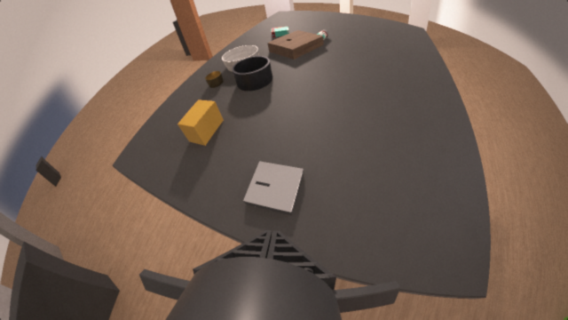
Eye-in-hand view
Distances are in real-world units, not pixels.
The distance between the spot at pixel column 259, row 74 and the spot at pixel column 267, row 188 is 9.4 inches.
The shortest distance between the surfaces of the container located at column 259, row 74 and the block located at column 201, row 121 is 3.5 inches.
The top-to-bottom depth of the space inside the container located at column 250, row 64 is 1.5 inches.
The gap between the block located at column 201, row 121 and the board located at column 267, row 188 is 4.4 inches.
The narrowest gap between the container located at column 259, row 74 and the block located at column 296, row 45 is 3.2 inches.
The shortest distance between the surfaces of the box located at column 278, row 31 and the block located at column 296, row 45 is 1.9 inches.
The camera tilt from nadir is 36°.
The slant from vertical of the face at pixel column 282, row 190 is 90°.
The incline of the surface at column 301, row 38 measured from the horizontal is 0°.
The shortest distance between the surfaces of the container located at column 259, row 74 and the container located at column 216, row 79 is 1.5 inches.
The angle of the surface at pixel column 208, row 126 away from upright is 0°.
